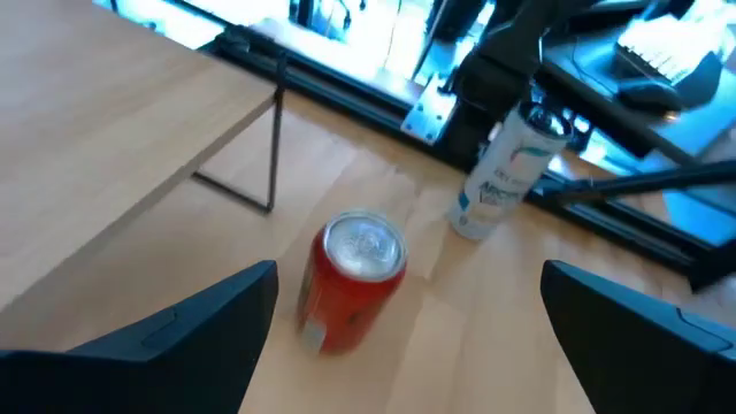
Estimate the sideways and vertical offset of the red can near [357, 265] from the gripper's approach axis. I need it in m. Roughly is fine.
left: 0.02 m, down: 0.05 m
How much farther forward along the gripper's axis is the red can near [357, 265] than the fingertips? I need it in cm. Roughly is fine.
10 cm
